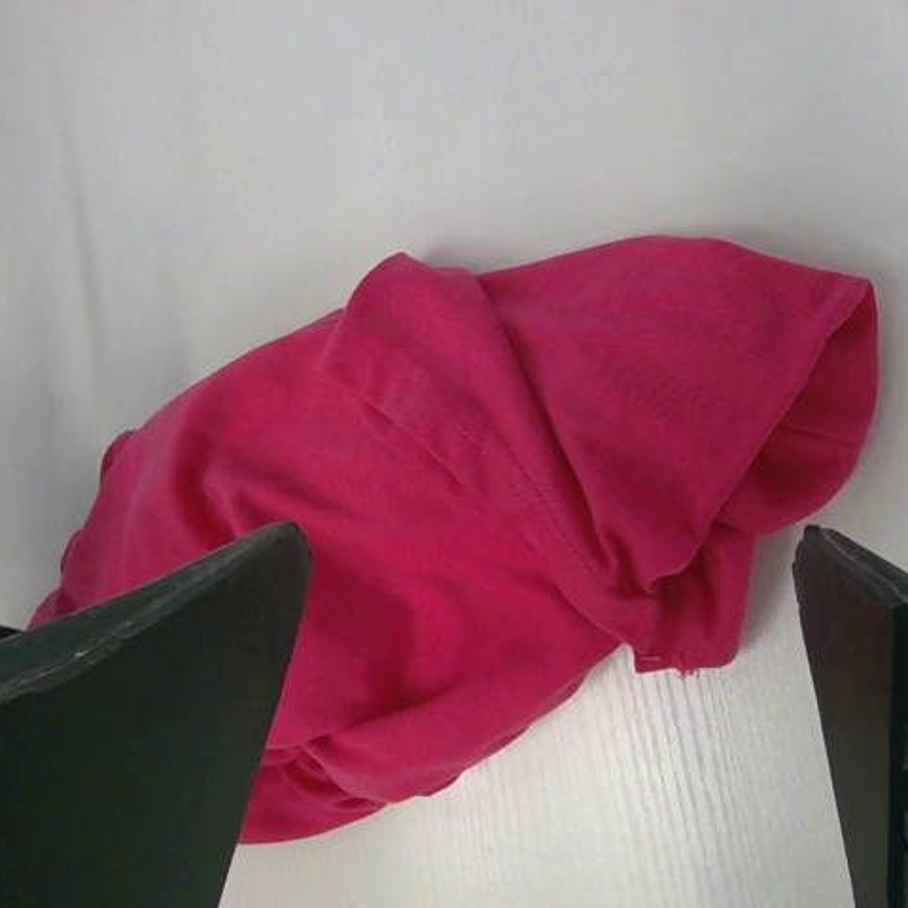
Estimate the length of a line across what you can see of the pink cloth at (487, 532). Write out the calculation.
True size ≈ 15.9 cm
Opposite edges: (372, 273), (562, 700)
Apparent size = √((562 - 372)² + (700 - 273)²) = 467 px
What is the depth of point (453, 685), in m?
0.274
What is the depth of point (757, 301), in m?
0.240
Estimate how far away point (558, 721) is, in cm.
29.2
